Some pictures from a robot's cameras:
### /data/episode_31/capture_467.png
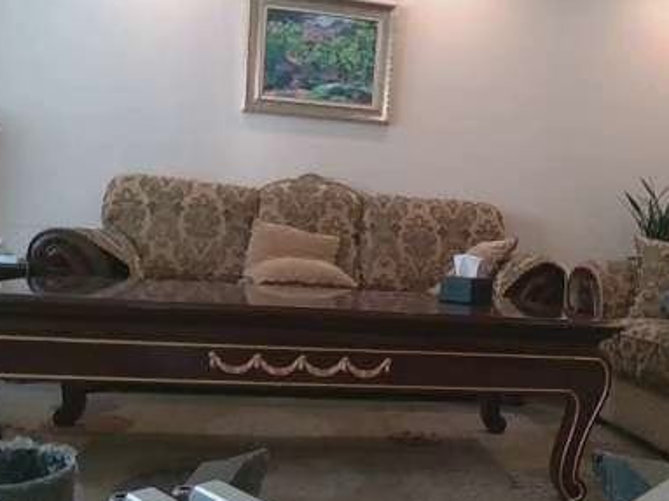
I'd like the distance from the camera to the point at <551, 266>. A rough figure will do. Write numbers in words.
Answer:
Two hundred ninety-four centimetres.
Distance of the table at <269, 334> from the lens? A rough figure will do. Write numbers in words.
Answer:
One hundred seventy-two centimetres.
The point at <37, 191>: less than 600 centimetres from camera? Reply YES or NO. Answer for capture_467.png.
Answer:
YES.
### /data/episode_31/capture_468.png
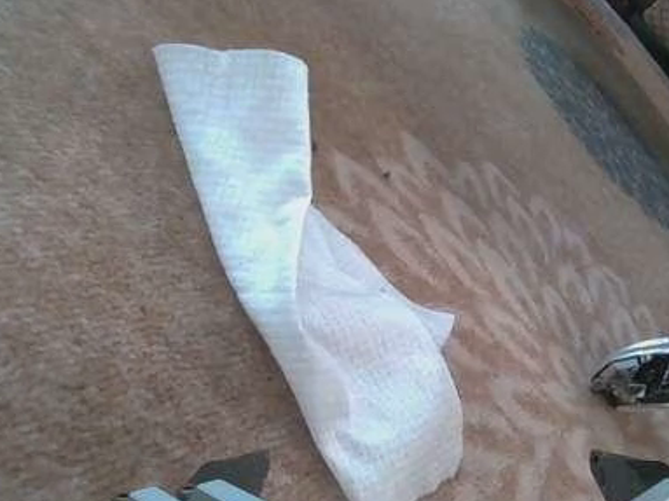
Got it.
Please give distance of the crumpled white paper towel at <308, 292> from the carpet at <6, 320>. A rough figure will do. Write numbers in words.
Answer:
Twelve centimetres.
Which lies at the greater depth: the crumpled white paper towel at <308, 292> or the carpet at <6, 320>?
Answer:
The crumpled white paper towel.
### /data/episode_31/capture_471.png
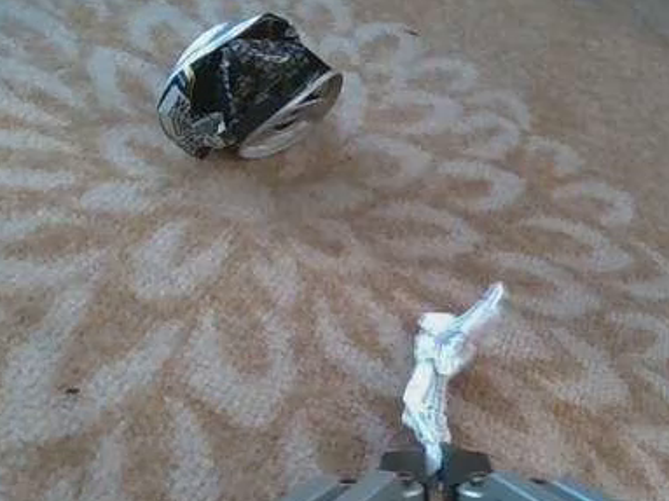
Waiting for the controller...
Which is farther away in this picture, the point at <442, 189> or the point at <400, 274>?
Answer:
The point at <442, 189>.
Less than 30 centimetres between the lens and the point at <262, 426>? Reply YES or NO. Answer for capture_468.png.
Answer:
YES.
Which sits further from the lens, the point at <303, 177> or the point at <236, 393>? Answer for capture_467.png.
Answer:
The point at <303, 177>.
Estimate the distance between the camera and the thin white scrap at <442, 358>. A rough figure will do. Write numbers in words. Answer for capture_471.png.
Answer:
Twenty-four centimetres.
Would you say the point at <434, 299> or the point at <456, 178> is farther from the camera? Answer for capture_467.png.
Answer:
The point at <456, 178>.
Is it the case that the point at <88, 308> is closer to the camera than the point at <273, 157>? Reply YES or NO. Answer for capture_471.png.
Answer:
YES.
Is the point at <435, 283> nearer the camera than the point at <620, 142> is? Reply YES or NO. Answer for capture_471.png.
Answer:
YES.
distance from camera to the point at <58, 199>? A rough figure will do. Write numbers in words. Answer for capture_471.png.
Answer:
Twenty-seven centimetres.
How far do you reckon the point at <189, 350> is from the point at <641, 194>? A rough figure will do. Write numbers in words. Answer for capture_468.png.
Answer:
Seventy-four centimetres.
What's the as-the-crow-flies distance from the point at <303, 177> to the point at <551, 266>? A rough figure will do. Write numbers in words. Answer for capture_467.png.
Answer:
One hundred forty-five centimetres.
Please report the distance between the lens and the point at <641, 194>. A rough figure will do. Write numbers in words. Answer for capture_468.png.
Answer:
Eighty-three centimetres.
